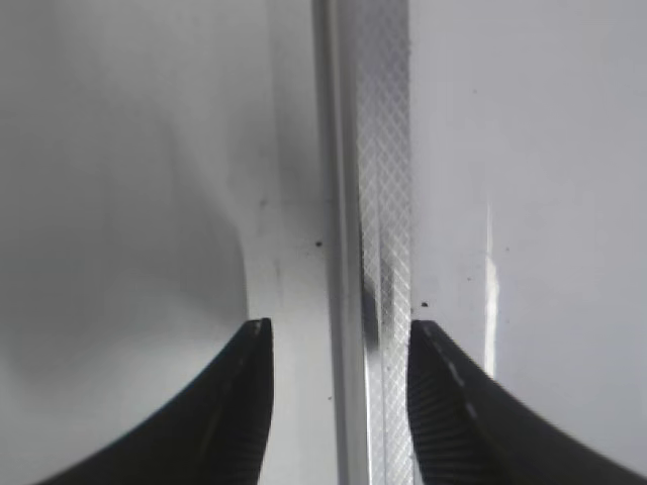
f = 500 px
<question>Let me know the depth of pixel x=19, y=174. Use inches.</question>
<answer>Depth: 4.2 in.</answer>
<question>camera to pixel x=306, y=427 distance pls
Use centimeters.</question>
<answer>14.5 cm, roughly.</answer>
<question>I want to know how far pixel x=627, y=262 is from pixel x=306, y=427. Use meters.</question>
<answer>Somewhere around 0.119 m.</answer>
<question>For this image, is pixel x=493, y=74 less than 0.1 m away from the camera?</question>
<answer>No.</answer>
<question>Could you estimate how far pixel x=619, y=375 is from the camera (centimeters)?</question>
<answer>Somewhere near 18.0 cm.</answer>
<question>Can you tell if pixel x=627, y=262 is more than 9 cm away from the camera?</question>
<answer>Yes.</answer>
